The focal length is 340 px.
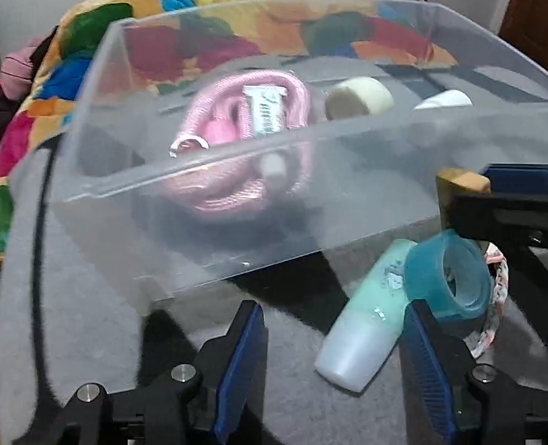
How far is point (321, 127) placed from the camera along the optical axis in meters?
0.10

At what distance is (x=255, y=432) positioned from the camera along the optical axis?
0.351 feet

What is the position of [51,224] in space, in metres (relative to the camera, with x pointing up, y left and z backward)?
(-0.001, 0.134, -0.169)

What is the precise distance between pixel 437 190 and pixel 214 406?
4.93 inches

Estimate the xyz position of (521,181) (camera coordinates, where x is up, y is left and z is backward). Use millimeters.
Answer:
(18, -106, -116)

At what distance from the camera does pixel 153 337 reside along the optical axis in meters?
0.13

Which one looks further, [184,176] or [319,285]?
[319,285]

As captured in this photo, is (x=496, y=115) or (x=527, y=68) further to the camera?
(x=527, y=68)

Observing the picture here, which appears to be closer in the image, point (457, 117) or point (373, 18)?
point (457, 117)

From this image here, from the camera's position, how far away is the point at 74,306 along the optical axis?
0.14 meters

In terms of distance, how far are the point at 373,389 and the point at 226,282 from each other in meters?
0.08

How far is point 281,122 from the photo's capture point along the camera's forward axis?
0.16m

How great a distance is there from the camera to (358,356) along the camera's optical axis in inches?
4.40

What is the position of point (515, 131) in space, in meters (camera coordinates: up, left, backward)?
(0.043, -0.110, -0.123)

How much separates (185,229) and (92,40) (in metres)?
0.61

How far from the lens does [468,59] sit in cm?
20.8

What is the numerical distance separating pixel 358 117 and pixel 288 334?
0.09 meters

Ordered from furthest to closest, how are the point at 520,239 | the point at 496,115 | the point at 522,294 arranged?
the point at 522,294
the point at 496,115
the point at 520,239

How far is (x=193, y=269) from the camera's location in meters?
0.13

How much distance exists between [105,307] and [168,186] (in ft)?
0.28

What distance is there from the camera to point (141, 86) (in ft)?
0.70

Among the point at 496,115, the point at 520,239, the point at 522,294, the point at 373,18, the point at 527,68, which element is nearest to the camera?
the point at 520,239

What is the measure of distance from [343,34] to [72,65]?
53.2cm
